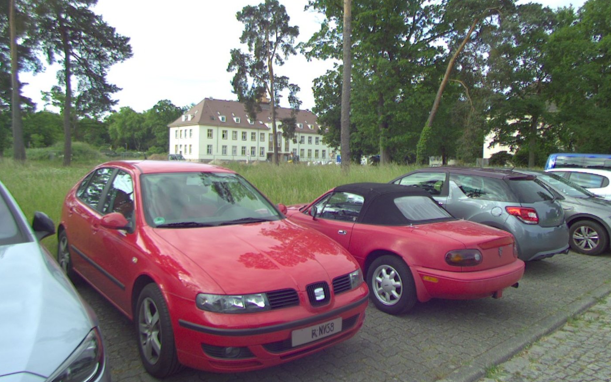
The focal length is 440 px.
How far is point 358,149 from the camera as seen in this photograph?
71.5 meters

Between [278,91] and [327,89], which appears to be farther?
[327,89]

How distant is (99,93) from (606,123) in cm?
6025

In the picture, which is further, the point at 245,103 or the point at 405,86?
the point at 245,103

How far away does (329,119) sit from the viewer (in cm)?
7351

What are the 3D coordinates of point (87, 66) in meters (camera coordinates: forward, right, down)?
(42.32, -21.81, -12.01)

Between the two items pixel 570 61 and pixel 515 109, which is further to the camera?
pixel 570 61

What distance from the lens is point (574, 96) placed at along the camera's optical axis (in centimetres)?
5852

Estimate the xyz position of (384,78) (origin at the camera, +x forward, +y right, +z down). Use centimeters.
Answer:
(4270, 778, -1074)

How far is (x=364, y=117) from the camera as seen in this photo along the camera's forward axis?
46423 millimetres

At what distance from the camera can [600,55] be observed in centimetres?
5999

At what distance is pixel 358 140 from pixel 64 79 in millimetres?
44154

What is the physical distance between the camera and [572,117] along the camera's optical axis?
49.7 meters

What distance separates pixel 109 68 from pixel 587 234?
45.8 meters

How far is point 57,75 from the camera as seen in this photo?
37.8 meters

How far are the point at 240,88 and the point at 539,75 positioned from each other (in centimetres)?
3595

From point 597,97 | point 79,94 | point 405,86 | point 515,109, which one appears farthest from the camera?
point 597,97

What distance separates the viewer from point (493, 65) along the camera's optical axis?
40.1 meters

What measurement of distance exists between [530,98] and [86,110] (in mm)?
46494

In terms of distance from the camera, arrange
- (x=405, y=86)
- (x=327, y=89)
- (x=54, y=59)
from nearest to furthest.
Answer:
1. (x=54, y=59)
2. (x=405, y=86)
3. (x=327, y=89)

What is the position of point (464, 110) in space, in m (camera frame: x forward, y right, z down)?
(43.39, 15.76, -7.75)

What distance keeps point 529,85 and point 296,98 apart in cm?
2809

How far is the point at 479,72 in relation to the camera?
4358 centimetres
